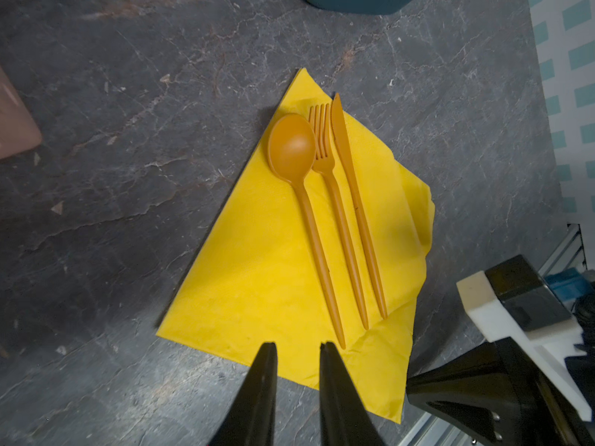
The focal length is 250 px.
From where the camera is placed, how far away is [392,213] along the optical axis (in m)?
0.240

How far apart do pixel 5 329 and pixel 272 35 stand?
0.741 feet

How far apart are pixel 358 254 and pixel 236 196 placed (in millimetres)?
116

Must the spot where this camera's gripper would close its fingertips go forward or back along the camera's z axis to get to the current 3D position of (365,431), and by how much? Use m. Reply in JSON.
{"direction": "back", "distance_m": 0.037}

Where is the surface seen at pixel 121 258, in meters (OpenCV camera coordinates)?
(-0.099, 0.018, 0.141)

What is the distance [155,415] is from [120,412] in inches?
0.72

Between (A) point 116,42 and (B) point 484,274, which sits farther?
(B) point 484,274

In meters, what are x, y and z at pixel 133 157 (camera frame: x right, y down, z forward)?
(-0.095, -0.036, 0.144)

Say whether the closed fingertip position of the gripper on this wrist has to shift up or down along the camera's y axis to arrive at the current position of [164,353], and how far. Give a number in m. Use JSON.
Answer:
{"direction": "down", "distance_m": 0.025}

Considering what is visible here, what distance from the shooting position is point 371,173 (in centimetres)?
22.8

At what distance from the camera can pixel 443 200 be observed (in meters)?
0.281

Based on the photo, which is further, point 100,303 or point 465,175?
point 465,175

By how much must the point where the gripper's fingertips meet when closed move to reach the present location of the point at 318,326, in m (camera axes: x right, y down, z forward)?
(0.018, 0.028, 0.104)

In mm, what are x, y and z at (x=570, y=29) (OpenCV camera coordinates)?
(451, -299, 401)

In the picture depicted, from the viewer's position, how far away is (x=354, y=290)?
0.709 feet

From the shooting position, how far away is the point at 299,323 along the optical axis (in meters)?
0.191

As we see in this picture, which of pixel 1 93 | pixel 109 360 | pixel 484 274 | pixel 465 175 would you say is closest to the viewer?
pixel 1 93

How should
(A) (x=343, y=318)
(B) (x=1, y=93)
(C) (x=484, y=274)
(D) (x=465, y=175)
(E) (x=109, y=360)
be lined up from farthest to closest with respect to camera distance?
(D) (x=465, y=175), (A) (x=343, y=318), (C) (x=484, y=274), (E) (x=109, y=360), (B) (x=1, y=93)

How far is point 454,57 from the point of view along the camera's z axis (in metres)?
0.295

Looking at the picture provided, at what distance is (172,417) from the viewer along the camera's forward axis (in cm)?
15.3

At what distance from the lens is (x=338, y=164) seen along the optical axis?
0.693 ft

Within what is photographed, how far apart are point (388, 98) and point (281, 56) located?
0.115m

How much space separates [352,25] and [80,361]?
0.300 meters

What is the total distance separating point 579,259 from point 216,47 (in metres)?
0.696

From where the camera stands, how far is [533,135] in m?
0.398

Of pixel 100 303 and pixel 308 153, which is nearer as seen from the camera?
pixel 100 303

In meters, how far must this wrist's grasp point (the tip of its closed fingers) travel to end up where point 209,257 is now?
0.091
